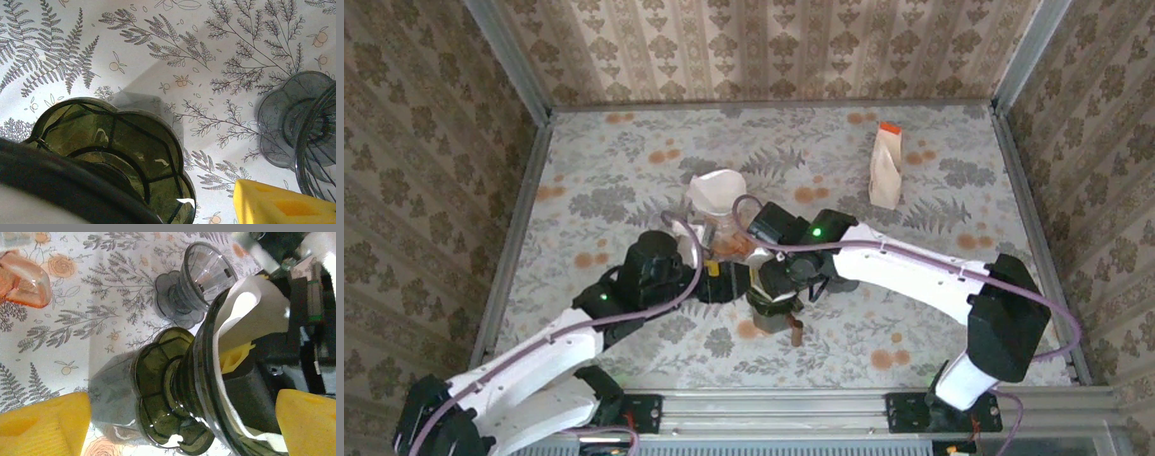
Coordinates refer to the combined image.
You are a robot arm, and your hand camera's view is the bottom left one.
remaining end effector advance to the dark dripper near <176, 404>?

Roughly 4.9 cm.

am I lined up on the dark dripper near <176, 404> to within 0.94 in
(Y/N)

N.

